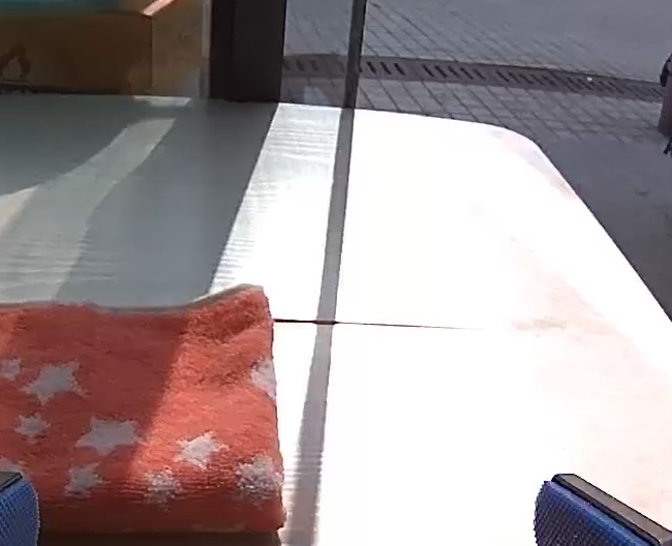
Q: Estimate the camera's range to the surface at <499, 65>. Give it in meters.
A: Roughly 3.750m.
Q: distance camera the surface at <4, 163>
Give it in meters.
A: 0.515m or so.
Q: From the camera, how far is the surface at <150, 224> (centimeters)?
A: The depth is 45.6cm.
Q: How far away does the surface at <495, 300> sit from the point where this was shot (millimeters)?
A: 429mm from the camera.
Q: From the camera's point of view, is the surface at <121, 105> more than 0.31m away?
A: yes
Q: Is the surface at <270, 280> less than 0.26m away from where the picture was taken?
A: no
